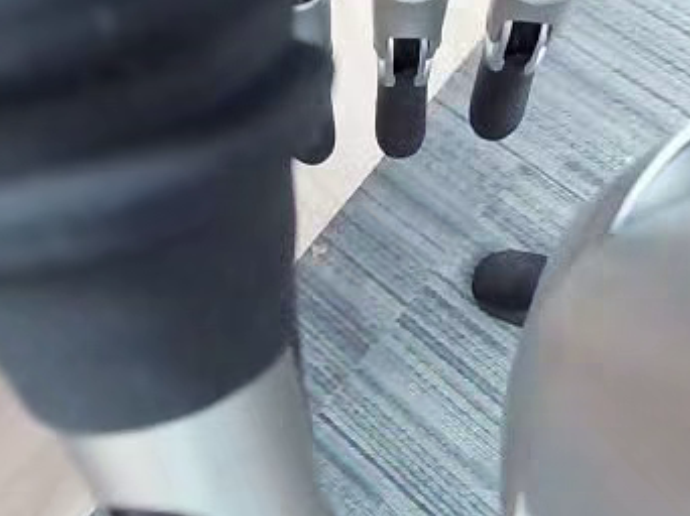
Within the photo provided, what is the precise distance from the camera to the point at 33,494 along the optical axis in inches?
21.53

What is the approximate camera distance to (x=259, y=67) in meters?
0.046

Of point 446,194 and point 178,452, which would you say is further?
point 446,194

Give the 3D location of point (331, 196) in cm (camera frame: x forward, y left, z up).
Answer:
(59.8, 1.3, 6.0)

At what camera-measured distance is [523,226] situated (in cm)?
57.5

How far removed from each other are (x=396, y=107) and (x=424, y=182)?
0.417 metres

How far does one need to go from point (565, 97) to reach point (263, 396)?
59.7 cm

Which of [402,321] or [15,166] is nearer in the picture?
[15,166]

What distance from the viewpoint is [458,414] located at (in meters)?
0.552

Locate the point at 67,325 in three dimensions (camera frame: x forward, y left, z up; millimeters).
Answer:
(55, 26, -6)

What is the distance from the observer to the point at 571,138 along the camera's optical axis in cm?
58.1

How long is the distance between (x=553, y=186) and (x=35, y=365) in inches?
22.50

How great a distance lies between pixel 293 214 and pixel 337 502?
1.800 ft

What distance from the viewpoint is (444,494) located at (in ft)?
1.770

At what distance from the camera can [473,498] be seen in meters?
0.534

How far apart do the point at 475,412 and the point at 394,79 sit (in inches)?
16.84

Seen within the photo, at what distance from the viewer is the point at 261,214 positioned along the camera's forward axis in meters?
0.053

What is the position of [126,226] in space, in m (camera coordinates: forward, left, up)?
(0.051, 0.018, 0.003)

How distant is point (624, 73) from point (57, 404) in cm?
63.0

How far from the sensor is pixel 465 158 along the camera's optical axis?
0.602m
